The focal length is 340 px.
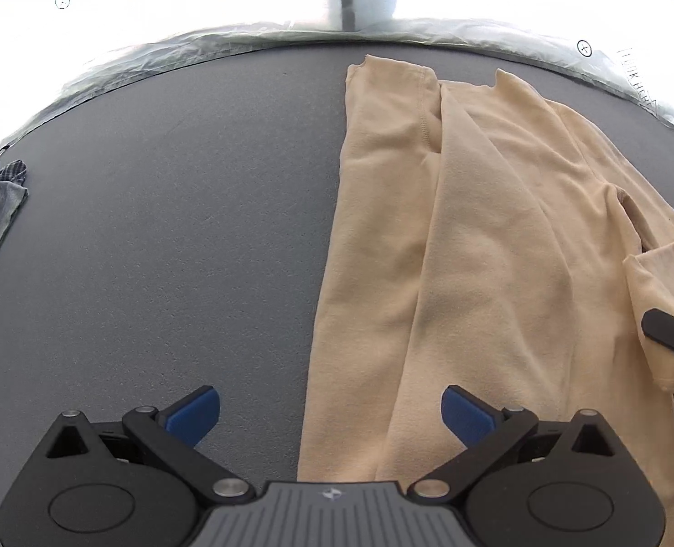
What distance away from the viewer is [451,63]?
34.7 centimetres

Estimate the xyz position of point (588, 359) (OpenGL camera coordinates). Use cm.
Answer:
(15.9, -4.9, -16.6)

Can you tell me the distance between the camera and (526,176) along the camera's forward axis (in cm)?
24.2

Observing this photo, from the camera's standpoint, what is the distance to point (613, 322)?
17.7cm

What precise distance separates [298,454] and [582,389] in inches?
6.79

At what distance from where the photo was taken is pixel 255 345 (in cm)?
18.8

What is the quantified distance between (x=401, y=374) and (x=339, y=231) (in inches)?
3.58

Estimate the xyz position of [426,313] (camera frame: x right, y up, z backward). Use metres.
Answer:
(0.045, -0.020, -0.168)

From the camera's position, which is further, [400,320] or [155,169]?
[155,169]

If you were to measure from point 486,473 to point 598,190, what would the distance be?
11.08 inches

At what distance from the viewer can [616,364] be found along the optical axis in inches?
6.39

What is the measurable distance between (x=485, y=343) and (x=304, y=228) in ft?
0.444

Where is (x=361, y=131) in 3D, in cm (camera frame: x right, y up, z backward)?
(1.9, 10.8, -24.0)

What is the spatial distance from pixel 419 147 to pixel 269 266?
141 mm

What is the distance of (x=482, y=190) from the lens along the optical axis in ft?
0.644

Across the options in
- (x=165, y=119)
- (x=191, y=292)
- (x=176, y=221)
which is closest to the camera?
(x=191, y=292)

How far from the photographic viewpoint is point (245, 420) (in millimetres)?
168

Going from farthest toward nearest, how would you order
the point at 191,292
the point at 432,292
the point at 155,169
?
the point at 155,169 → the point at 191,292 → the point at 432,292

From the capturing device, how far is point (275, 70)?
1.129 feet

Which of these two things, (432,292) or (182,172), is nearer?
(432,292)

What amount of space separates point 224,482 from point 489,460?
2.34 inches

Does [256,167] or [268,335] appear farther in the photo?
[256,167]

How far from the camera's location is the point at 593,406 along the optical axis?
0.499 feet
